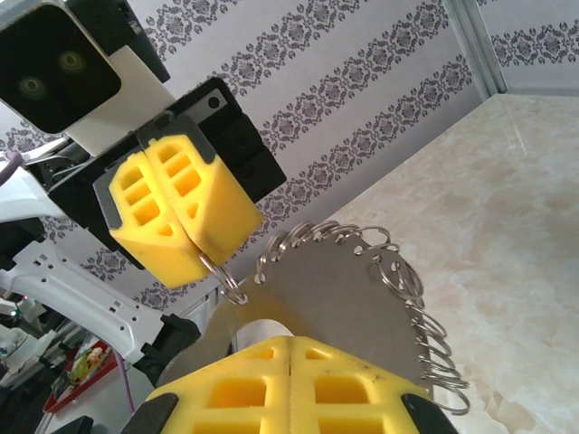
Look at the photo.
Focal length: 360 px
**Report the depth value at the spot at pixel (431,298). [centimeters] Use a full sentence.**
Relative to the camera, the spot at pixel (431,298) sits at a depth of 44.8cm.

**What's the camera's distance to the spot at pixel (251,261) (centimeters)? Use a full sentence.**
Measured from the camera, the spot at pixel (251,261) is 83.4cm away.

**What distance is the spot at pixel (551,212) from the camera at (centimeters)? Use a full sentence.**
In camera coordinates, the spot at pixel (551,212) has a depth of 43.7cm.

**As seen in the photo, which lies farther from the camera: the spot at pixel (40,328) or the spot at pixel (176,268)? Use a full sentence.**
From the camera's viewpoint, the farther of the spot at pixel (40,328) and the spot at pixel (176,268) is the spot at pixel (40,328).

